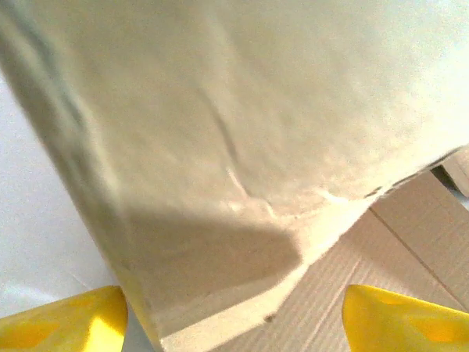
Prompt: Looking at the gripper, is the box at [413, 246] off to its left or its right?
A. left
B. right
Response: B

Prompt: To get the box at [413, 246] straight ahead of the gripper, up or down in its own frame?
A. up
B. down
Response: B

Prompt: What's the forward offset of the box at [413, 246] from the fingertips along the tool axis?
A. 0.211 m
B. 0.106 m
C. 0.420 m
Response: B

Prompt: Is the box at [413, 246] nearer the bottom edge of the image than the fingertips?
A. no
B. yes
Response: A

